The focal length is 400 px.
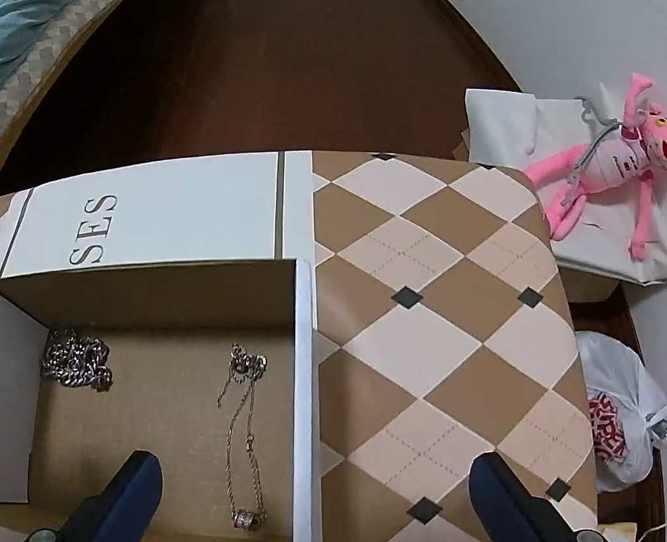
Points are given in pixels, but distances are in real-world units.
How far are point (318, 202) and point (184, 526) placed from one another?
21.5 cm

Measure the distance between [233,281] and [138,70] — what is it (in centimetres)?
136.2

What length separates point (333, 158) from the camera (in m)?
0.29

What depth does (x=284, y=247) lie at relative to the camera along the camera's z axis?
25.1cm

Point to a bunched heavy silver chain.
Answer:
(77,360)

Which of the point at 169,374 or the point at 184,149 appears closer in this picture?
the point at 169,374

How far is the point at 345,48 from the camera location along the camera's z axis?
47.64 inches

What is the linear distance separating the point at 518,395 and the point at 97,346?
0.25 m

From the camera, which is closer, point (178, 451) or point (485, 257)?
point (178, 451)

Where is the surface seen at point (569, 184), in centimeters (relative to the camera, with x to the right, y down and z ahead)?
(42.0, -17.4, 62.0)

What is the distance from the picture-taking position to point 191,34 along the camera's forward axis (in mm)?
1280

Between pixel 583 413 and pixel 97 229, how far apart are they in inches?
13.94

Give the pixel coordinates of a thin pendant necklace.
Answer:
(243, 443)

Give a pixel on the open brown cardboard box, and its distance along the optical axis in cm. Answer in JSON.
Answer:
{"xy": [163, 281], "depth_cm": 17.2}

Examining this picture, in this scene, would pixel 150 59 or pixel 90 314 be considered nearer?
pixel 90 314

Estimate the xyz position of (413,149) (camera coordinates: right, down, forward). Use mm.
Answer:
(198, -309, 954)

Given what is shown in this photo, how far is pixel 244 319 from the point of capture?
0.21 metres

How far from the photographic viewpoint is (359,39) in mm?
1252

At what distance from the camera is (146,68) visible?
1154mm

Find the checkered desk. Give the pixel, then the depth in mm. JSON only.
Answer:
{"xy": [447, 307], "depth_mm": 234}

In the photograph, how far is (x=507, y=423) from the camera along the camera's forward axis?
199mm
